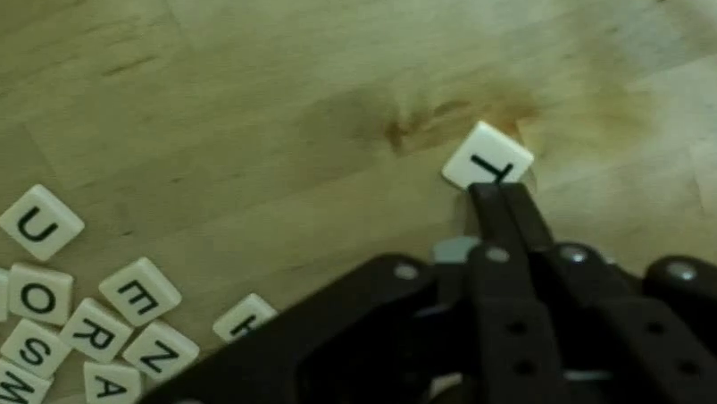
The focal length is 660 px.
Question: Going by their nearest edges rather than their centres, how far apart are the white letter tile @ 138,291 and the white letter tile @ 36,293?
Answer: 1.0 cm

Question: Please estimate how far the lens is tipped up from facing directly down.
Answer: 29 deg

